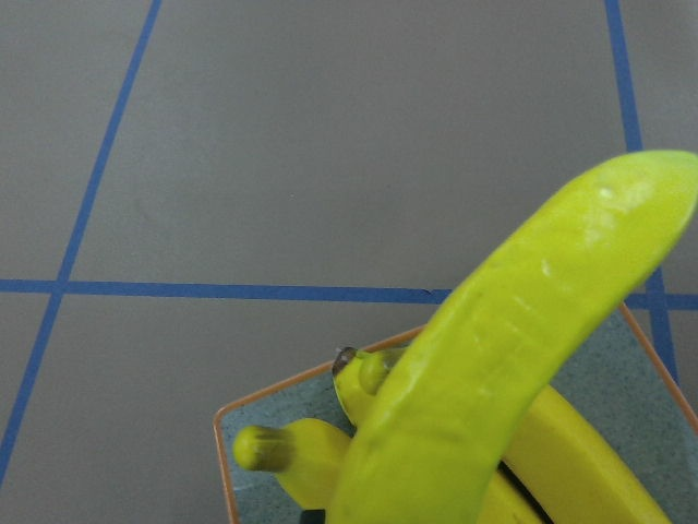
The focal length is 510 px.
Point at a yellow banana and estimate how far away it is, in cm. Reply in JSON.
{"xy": [432, 439], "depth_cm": 14.9}
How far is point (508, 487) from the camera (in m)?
0.190
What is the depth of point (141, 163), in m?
0.409
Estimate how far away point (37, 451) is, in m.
0.329
